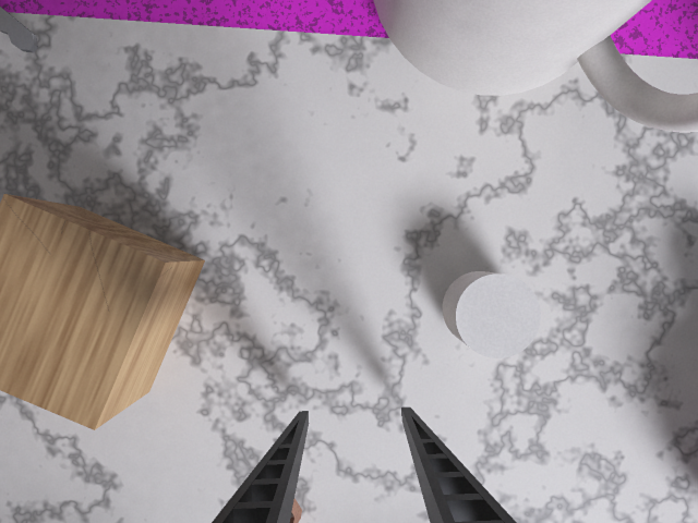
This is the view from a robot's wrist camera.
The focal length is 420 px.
Measure the cap at (492, 313) to the surface at (461, 156), straight line. Give it in centimeters. Number only.
=> 5.7
Compute the norm of the vector from the block at (84, 308) to the surface at (569, 0). Give it in centimeters. Number only.
=> 14.5
Is the surface at (569, 0) nearer the camera than the surface at (461, 156) is? Write 1 for yes and 0 for no.
=> 1
What depth does the camera see the surface at (173, 379) at? Give it in centimeters. Number only.
=> 15.3
Quick one: the surface at (539, 114) or the block at (84, 308), which is farther out from the camera?
=> surface at (539, 114)
How far is the cap at (492, 313) from me, looking through this camera? Give it in centimeters. Number only.
=> 13.3
What's the z-distance of the surface at (689, 291) from the camera? Give it in centimeters. Number only.
=> 15.2
Tell me how far it is between the surface at (539, 114) and the surface at (556, 101). Give it in centimeters. Number only.
=> 0.8
